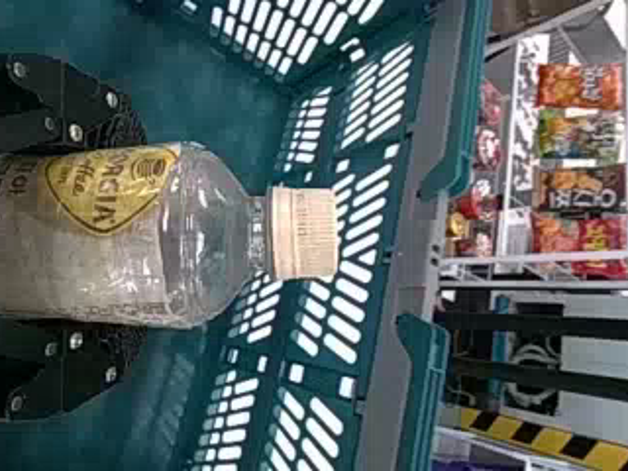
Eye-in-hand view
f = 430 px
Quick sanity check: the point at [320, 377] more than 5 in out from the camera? Yep.
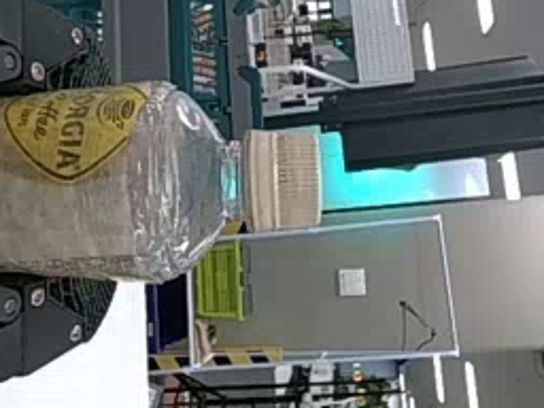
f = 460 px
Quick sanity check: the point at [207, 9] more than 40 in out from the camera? Nope.
